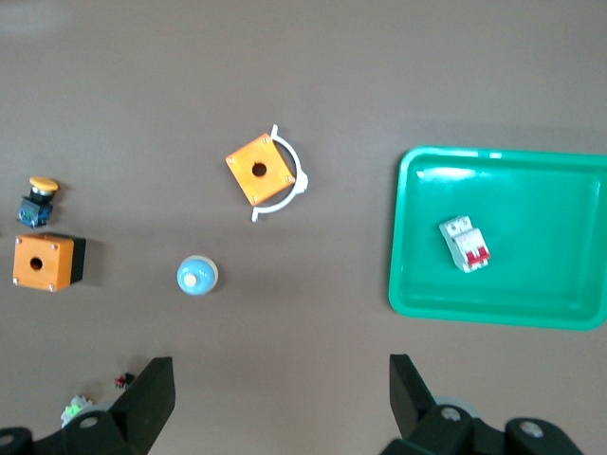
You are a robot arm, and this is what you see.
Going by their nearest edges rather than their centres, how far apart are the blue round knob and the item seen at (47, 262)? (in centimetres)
17.2 centimetres
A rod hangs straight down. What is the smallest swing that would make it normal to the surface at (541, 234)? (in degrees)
0°
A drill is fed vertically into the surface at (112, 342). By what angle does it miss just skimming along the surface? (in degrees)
90°
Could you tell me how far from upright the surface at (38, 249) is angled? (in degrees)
89°
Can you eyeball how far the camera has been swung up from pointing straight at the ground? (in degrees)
8°
